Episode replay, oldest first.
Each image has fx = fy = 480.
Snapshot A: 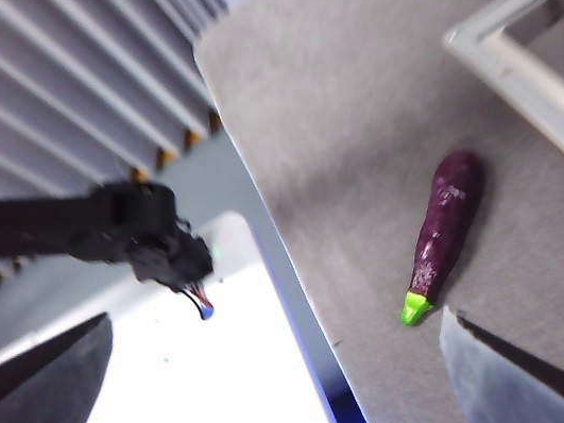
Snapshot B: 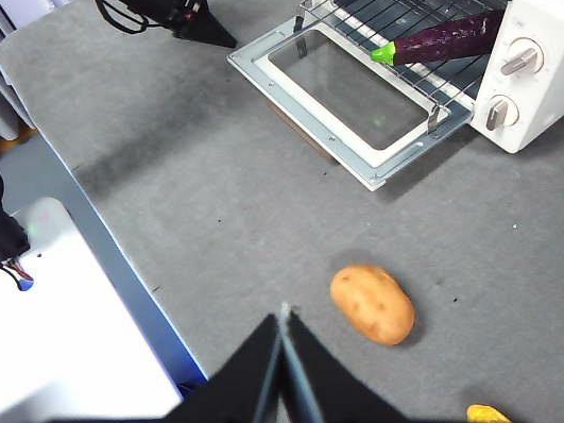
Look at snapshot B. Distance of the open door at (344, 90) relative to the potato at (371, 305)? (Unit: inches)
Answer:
approx. 13.2 inches
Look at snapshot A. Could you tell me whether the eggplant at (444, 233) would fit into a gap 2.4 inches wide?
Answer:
yes
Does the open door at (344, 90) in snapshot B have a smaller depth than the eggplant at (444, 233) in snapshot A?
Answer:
no
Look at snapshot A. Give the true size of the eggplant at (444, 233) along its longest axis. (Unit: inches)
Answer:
approx. 6.0 inches
